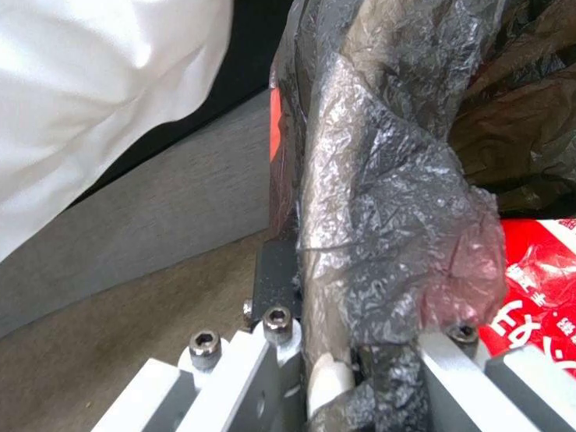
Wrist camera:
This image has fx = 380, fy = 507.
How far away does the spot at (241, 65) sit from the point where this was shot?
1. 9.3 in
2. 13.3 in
2.
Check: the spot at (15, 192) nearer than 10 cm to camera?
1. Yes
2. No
2.
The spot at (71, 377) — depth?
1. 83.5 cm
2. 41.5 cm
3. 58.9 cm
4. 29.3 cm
2.
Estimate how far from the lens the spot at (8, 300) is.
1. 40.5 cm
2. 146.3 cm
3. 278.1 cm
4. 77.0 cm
1.
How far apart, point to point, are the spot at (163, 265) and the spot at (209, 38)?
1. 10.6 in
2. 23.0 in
1.
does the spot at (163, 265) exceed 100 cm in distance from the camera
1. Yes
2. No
2.
